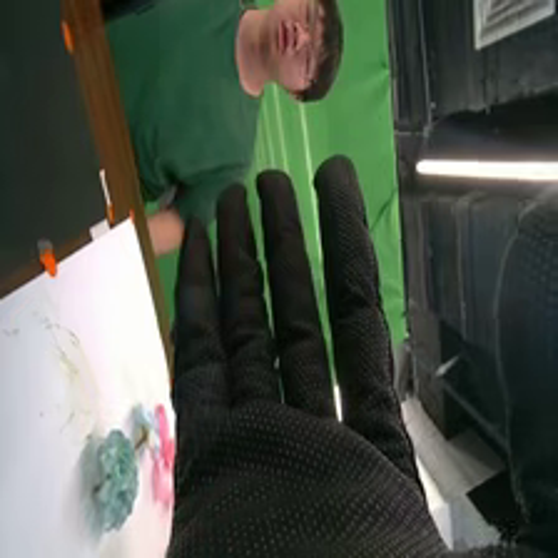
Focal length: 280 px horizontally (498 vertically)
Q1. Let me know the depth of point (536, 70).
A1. 5.6 ft

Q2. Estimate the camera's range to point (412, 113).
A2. 9.1 ft

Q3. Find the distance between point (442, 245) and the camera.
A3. 8.6 ft

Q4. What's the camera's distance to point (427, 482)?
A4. 9.7 ft

